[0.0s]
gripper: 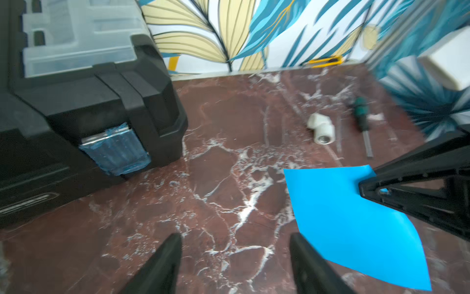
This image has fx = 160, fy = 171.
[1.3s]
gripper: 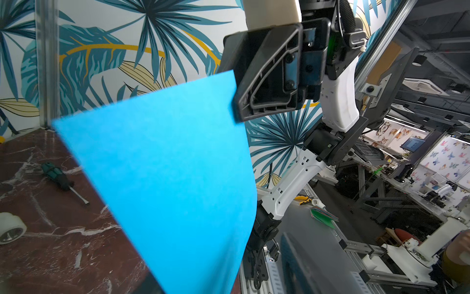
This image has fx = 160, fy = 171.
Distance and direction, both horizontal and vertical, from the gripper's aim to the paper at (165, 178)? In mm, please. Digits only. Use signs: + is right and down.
(-23, -54)

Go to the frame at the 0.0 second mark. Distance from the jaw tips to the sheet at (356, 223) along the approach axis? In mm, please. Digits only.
56

